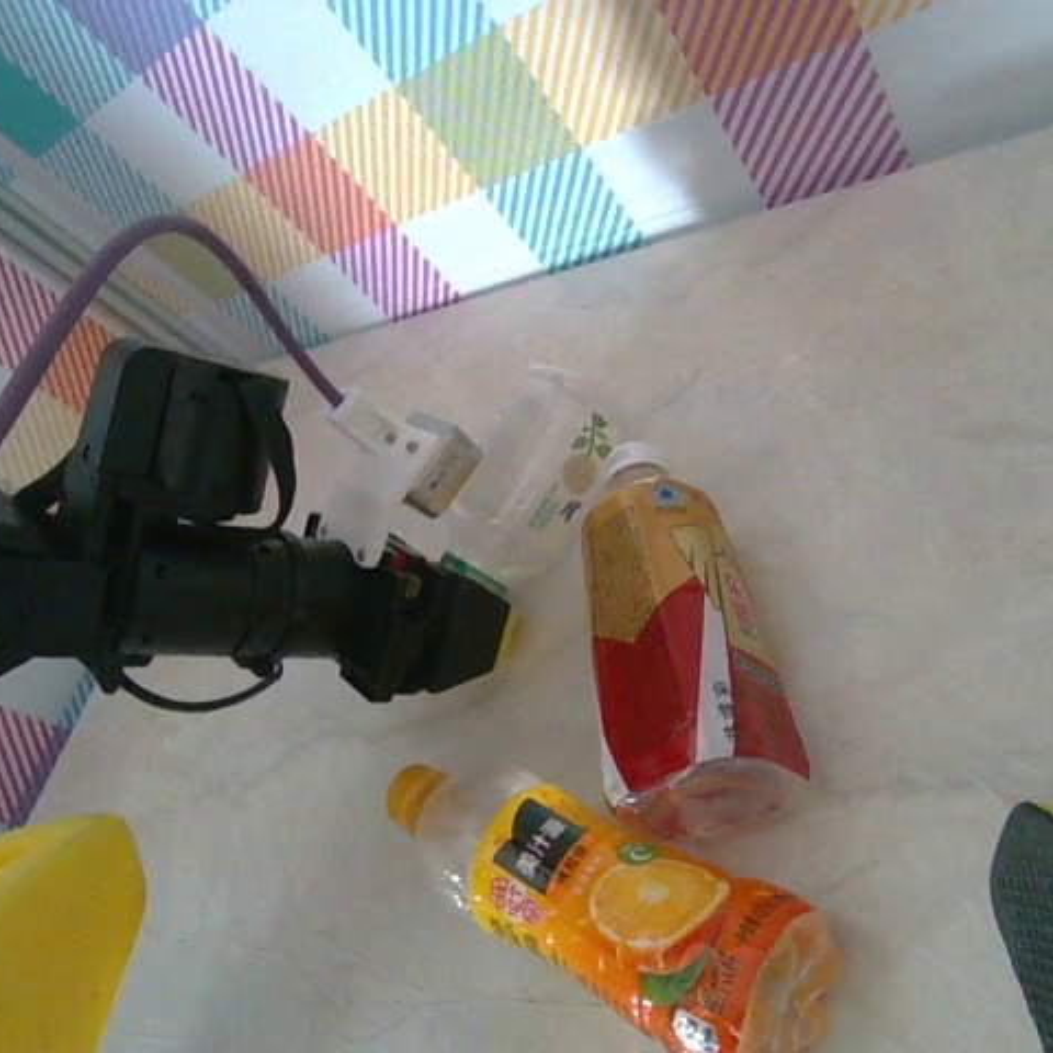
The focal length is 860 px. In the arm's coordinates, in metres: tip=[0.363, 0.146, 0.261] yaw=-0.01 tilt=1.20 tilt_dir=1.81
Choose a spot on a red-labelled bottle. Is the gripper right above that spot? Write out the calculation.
Red-labelled bottle: at (703, 744)
Going straight down, the gripper lands: below the image
Offset right in the image ≈ -0.059 m
Offset up in the image ≈ 0.094 m
Image right, in the arm's axes = (cos(yaw), sin(yaw)) = (cos(-0.01), sin(-0.01)) = (1.000, -0.010)
Image up, in the arm's axes = (-sin(yaw), cos(yaw)) = (0.010, 1.000)
Move = offset right · image right + offset up · image up = -0.059 · (1.000, -0.010) + 0.094 · (0.010, 1.000) = (-0.058, 0.095) m
Target = tip + move = (0.363, 0.146) + (-0.058, 0.095) = (0.305, 0.241) m
Length of the move = √((-0.058)² + 0.095²) = 0.111 m
Lined up (within 0.02 m)? 0.111 ≥ 0.02, so no
